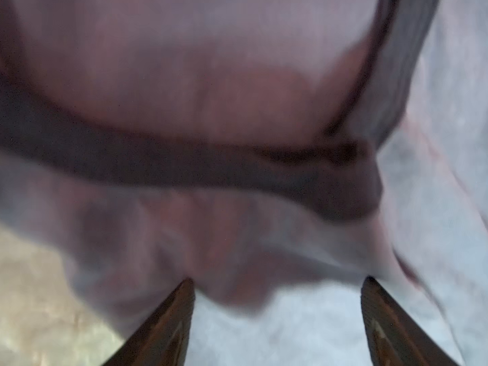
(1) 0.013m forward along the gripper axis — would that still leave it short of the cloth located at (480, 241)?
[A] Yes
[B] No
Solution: [A]
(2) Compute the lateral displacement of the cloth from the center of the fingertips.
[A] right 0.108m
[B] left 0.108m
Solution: [A]
